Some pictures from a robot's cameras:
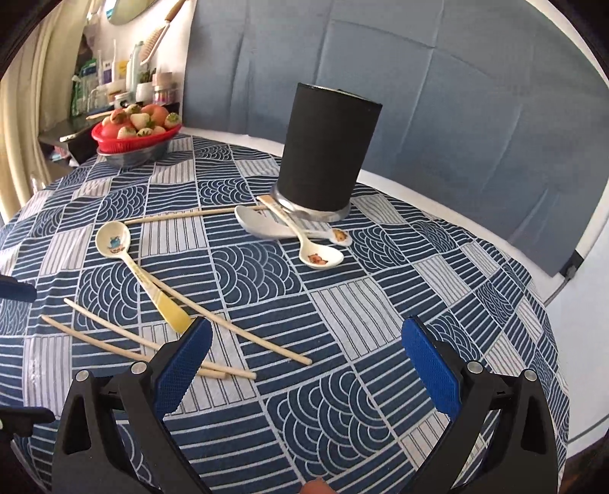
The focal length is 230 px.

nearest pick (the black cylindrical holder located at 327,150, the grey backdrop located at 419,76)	The black cylindrical holder.
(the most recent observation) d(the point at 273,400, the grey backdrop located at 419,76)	21 inches.
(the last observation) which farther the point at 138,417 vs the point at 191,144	The point at 191,144.
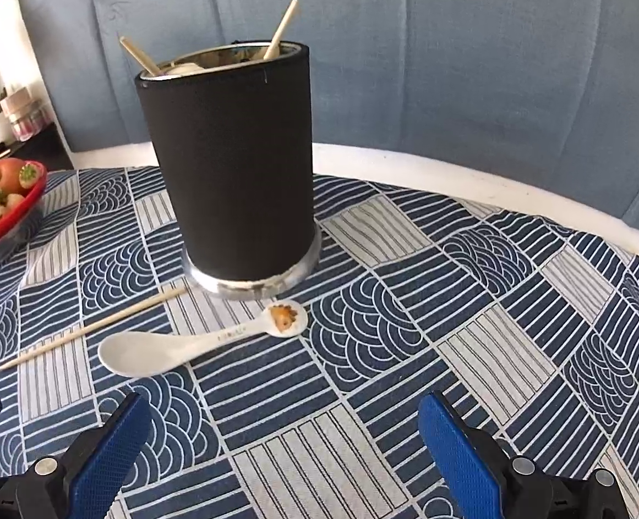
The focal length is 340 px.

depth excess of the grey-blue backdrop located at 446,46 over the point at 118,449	8 inches.
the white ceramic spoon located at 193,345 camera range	8 inches.
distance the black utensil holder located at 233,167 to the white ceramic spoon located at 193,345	5 inches.
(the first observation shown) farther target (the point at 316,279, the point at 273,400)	The point at 316,279.
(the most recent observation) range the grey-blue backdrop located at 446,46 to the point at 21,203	19 inches.
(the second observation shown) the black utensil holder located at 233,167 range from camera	7 inches.
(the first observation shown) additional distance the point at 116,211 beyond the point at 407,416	4 inches.
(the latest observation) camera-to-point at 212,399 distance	7 inches.
